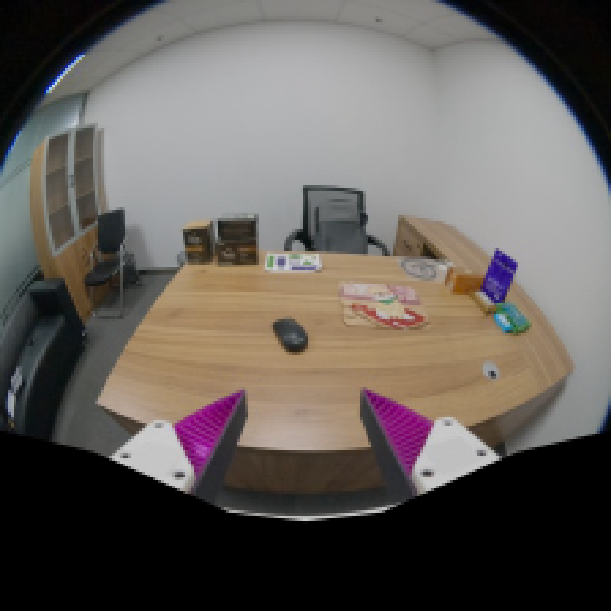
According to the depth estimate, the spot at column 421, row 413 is 39.5cm from the camera.
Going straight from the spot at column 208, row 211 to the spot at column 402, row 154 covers 172.7cm.
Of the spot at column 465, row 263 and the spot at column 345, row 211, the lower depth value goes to the spot at column 465, row 263.
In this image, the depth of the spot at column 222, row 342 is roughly 52.5cm.
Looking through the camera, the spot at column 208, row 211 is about 185.5cm away.
